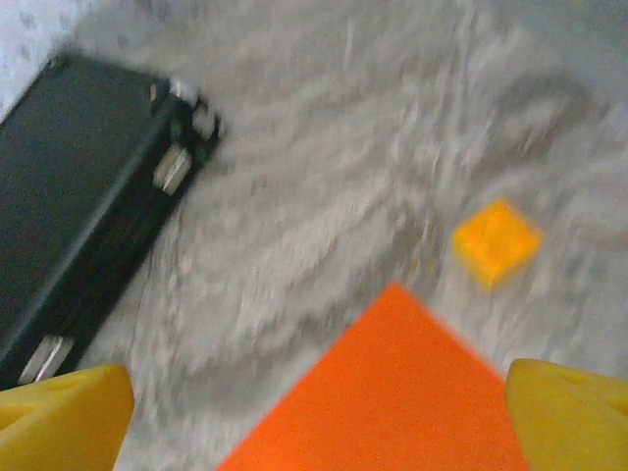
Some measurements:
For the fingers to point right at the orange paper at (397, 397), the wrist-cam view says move down.
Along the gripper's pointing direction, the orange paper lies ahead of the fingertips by 91 mm.
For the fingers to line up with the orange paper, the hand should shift 47 mm right.
